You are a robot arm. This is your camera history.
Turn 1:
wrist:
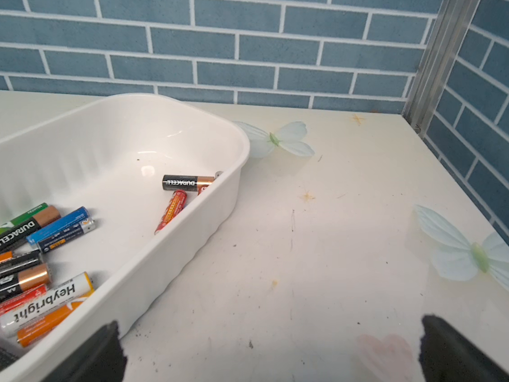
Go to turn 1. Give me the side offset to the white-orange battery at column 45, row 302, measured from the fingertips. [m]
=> Left by 0.140 m.
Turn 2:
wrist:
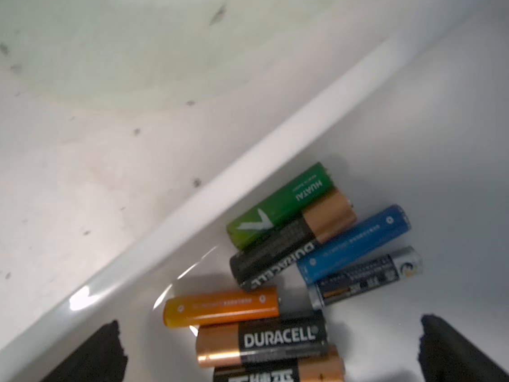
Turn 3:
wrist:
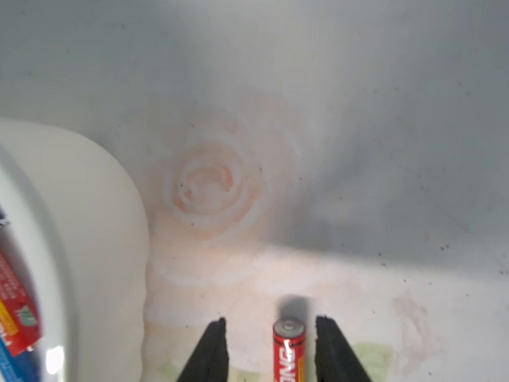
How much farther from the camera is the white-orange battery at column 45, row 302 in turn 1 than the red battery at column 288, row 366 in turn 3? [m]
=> 0.079 m.
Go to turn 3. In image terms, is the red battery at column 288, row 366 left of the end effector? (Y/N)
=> N.
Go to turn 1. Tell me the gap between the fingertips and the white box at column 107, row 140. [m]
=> 0.280 m.
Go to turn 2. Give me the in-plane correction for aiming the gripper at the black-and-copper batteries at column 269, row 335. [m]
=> Right by 0.003 m and down by 0.018 m.
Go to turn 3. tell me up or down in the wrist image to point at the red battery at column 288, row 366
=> Down.
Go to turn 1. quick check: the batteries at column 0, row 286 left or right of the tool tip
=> Left.
